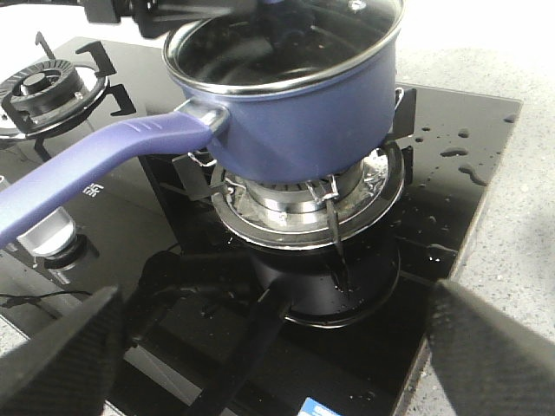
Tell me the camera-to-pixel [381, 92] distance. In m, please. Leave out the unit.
0.269
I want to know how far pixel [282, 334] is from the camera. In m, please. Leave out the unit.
0.299
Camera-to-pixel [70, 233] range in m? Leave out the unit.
0.364
